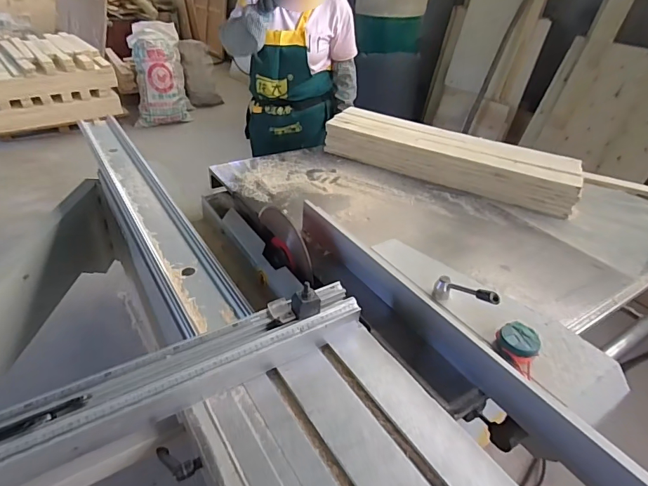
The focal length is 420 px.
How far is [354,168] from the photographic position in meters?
1.384

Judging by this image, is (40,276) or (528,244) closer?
(528,244)

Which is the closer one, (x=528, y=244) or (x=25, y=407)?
(x=25, y=407)

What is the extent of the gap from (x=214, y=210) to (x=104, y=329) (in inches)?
31.77

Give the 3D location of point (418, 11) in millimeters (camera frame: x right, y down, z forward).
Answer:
(559, -1367, 2495)

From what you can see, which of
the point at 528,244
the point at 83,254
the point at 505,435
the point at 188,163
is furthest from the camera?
the point at 188,163

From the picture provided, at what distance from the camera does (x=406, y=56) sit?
2.589 m

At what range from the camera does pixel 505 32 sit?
224.9cm

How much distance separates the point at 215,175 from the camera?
1.278 m

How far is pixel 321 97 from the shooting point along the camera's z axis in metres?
1.706

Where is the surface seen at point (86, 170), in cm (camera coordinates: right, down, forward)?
(-146.1, -44.8, 256.7)

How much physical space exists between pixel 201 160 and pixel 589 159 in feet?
6.460

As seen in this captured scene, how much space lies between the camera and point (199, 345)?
66.9 centimetres

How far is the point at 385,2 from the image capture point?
2.413 meters

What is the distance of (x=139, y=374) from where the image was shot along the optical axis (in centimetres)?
61.8

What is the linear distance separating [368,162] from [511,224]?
0.486 metres

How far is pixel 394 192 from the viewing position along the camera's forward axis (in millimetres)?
1279

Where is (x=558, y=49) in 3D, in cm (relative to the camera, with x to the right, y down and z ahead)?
(120.0, -99.1, 217.6)

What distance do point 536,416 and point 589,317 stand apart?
0.349 m

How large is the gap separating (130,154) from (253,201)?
25.64 inches

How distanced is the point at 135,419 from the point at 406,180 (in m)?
1.014

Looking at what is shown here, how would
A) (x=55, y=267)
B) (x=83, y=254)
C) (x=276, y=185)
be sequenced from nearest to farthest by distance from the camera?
(x=276, y=185) < (x=55, y=267) < (x=83, y=254)

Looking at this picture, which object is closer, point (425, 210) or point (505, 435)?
point (505, 435)
